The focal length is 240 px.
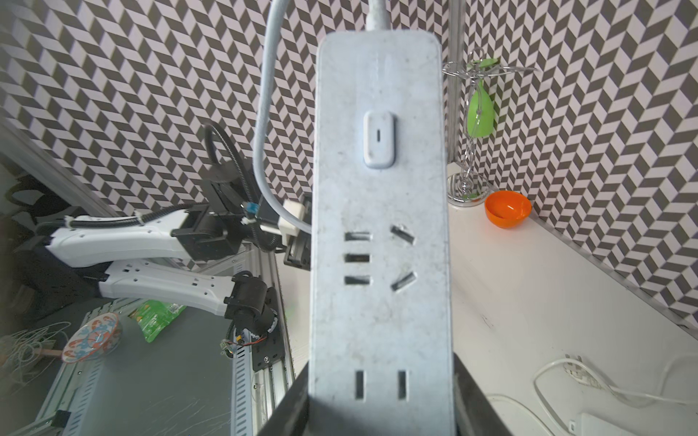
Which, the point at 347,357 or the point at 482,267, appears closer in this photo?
the point at 347,357

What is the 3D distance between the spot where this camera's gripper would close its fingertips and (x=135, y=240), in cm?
42.8

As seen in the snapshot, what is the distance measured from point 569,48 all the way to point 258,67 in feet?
2.045

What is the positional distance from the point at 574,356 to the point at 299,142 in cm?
76.7

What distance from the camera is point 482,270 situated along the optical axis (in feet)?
1.980

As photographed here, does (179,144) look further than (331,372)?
Yes

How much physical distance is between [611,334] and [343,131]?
671 mm

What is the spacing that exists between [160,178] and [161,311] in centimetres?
33.3

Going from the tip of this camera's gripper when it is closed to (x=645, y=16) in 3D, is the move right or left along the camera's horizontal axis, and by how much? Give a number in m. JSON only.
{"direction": "right", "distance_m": 0.395}

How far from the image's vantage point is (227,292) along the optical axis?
477 millimetres

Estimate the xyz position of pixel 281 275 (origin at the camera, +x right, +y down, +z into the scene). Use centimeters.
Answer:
(-21.9, 13.5, 69.3)

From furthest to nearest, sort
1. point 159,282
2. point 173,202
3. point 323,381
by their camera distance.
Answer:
1. point 173,202
2. point 159,282
3. point 323,381

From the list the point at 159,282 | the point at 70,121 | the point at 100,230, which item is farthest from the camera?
the point at 70,121

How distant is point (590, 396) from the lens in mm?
416

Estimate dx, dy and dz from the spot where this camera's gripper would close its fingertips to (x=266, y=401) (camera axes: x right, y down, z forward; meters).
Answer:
(-0.189, 0.278, 0.393)

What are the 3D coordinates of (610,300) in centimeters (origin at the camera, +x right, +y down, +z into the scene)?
(53.0, 14.7, 51.2)

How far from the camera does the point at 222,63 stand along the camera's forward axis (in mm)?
540

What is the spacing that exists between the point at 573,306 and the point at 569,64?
17.58 inches

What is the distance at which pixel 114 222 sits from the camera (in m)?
0.367

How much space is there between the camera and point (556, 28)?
0.441 meters

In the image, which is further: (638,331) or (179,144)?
(179,144)

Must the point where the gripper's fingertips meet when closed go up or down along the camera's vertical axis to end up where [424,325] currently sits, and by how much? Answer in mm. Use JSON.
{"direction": "up", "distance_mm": 21}

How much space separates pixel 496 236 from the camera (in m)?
0.661

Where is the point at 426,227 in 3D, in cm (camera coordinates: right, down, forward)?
(2.3, 0.1, 8.1)

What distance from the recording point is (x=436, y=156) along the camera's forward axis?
84 mm

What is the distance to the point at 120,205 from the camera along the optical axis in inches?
24.78

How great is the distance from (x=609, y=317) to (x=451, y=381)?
2.129 ft
